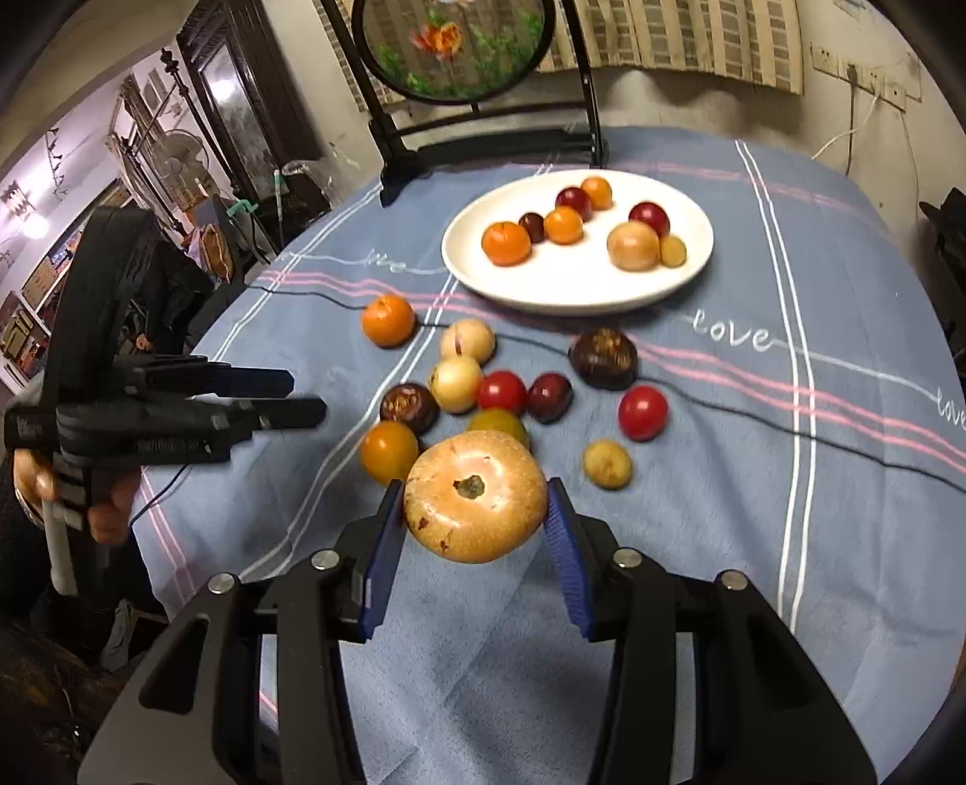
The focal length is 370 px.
the depth move for the pale round fruit at (474, 500) to reach the white plate at (561, 279), relative to the camera, is farther
toward the cloth at (477, 682), the camera-relative depth direction for the white plate at (561, 279): closer
Sliding the pale round fruit at (474, 500) over to the white plate at (561, 279) would move it in the image in this vertical direction: up.
